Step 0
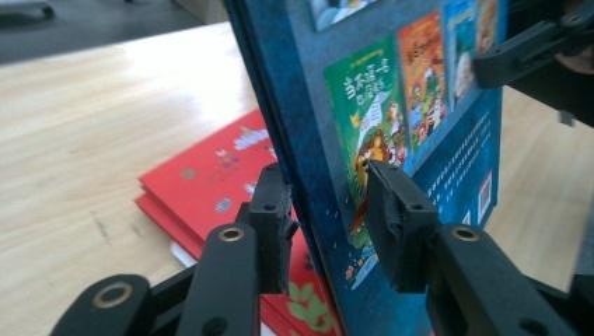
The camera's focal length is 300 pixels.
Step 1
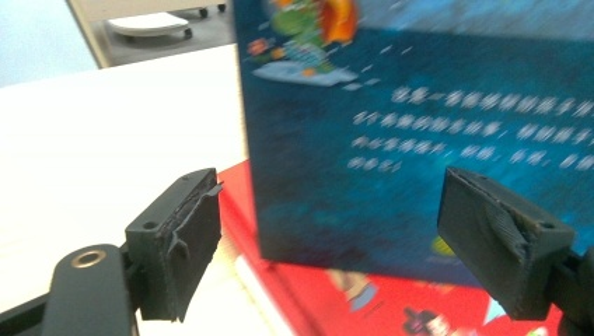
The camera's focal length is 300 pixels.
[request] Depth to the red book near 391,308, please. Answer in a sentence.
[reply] The red book near 391,308 has a depth from the camera of 16.3 cm.
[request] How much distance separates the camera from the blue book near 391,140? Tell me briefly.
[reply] The blue book near 391,140 sits 11.8 cm from the camera.
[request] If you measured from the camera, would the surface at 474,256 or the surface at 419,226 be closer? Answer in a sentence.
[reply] In the comparison between the surface at 474,256 and the surface at 419,226, the closer to the camera is the surface at 474,256.
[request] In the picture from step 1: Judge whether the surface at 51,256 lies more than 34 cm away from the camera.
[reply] no
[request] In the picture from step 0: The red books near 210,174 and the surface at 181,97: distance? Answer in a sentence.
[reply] The 3D distance between the red books near 210,174 and the surface at 181,97 comes to 16.3 cm.
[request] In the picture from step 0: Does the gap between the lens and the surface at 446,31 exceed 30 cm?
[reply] no
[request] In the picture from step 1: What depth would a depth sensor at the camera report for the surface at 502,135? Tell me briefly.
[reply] The surface at 502,135 is at a depth of 10.9 cm.
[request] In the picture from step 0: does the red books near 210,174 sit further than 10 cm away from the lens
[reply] yes
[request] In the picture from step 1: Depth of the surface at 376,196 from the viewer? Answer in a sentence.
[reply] Measured from the camera, the surface at 376,196 is 13.6 cm away.
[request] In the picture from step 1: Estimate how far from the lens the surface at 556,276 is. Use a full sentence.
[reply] The distance from the camera to the surface at 556,276 comes out to 6.2 cm.
